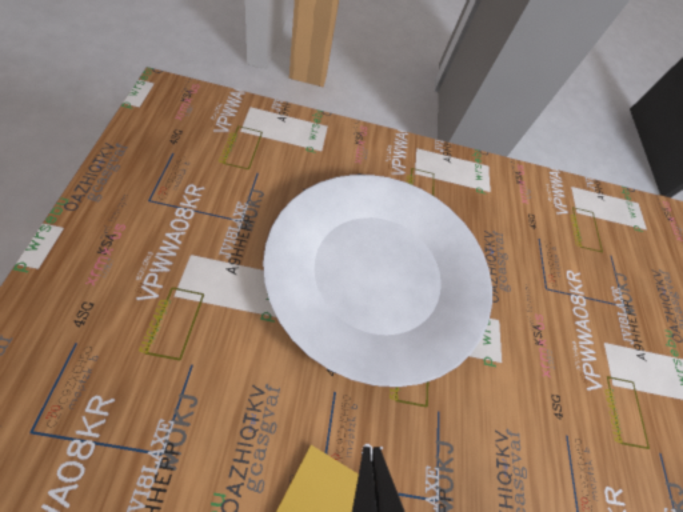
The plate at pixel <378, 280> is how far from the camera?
40.8 cm from the camera.
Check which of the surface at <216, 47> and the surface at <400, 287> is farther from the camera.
Farther: the surface at <216, 47>
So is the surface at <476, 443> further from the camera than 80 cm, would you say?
No.
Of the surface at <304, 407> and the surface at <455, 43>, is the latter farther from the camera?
Yes.
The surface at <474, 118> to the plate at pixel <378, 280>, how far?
Roughly 112.5 cm in a straight line.
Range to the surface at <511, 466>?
Somewhere near 34.5 cm.
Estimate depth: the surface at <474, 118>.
The depth is 132.4 cm.
